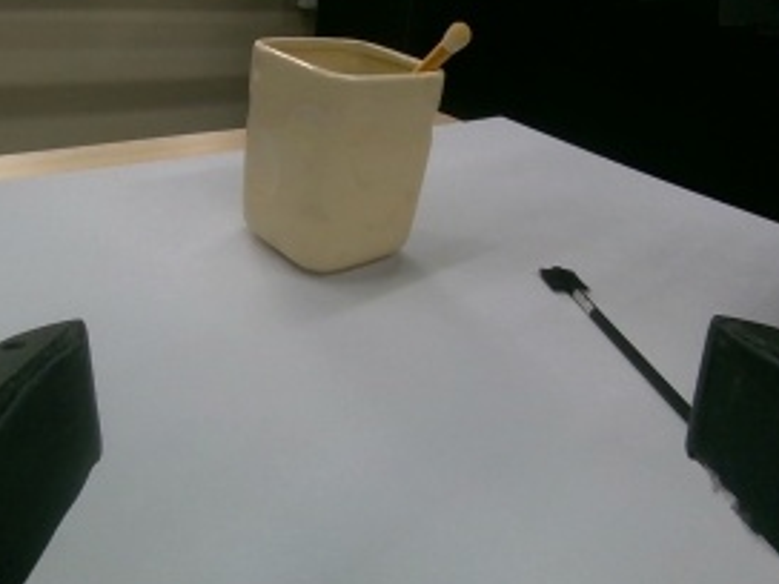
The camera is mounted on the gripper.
For my lab report, what is the width of the cream square cup?
A) 2.3cm B) 4.7cm C) 19.9cm D) 9.7cm
-> D
How far is the small wooden stick seen at (456,35) to the cream square cup seen at (345,107)?
A) 7.7cm B) 5.3cm
-> A
